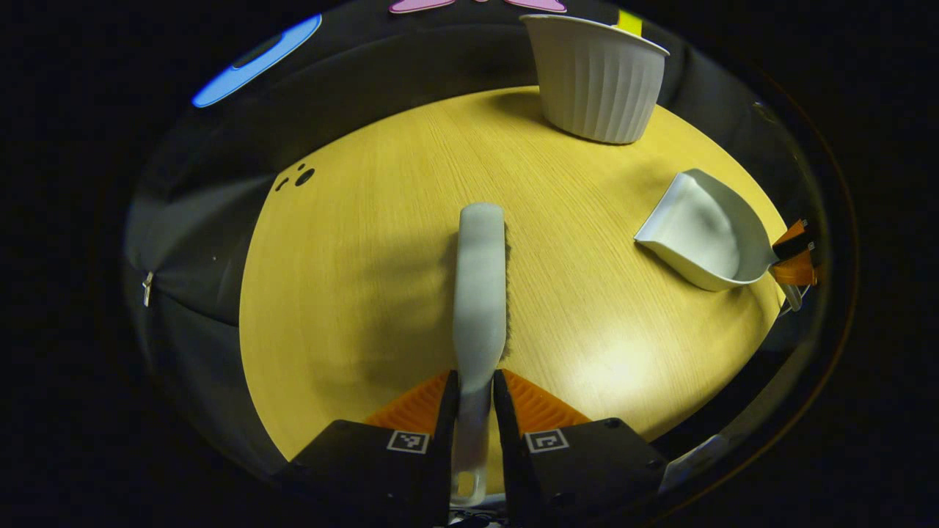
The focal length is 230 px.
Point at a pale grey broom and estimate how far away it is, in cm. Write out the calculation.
Position in the image: (478, 293)
Endpoints: (455, 353), (502, 353)
Apparent span = 502 - 455 = 47 px
True span: about 2.9 cm
Distance from the camera = focal length * true span / apparent span = 230 * 2.9 / 47 = 14.2 cm
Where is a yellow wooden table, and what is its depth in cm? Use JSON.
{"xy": [352, 279], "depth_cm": 25.0}
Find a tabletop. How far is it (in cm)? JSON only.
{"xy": [304, 176], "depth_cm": 38.4}
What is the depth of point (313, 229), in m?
0.30
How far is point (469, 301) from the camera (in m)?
0.15
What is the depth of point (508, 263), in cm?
22.7
